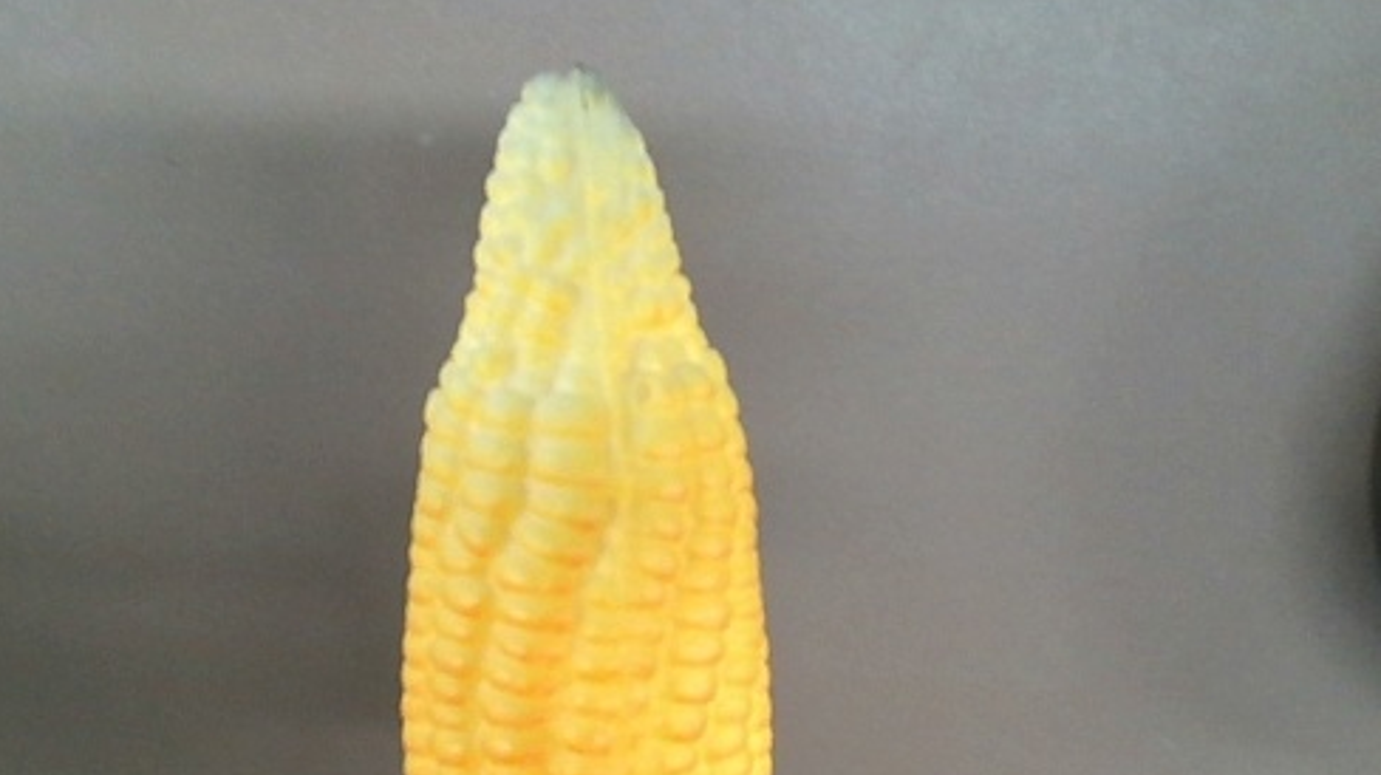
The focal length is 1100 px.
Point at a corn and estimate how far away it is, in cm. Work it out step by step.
Location: (584, 623)
Opposite edges: (406, 630), (762, 630)
Size in pixels = 762 − 406 = 356 px
Real size ≈ 4.1 cm
Distance = focal length × real size / size in pixels = 1100 × 4.1 / 356 = 12.7 cm
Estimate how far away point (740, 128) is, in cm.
31.6
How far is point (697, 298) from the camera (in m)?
0.334
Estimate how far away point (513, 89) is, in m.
0.315
